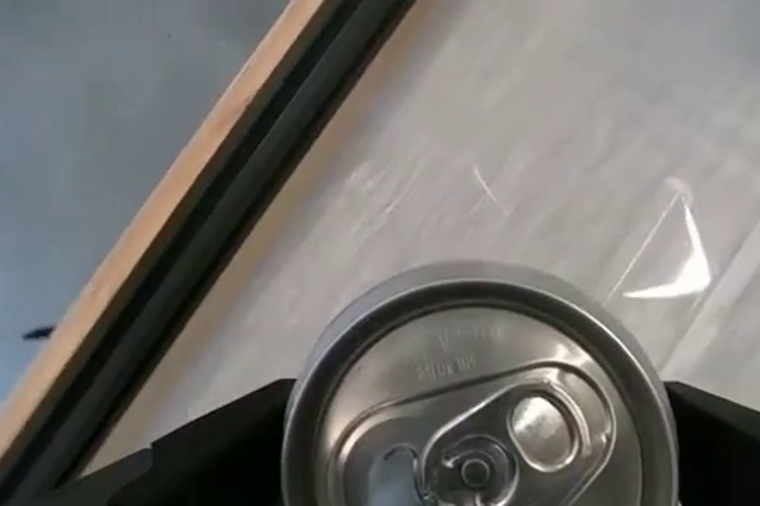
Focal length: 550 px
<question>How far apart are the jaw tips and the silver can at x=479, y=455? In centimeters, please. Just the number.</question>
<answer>2.8</answer>
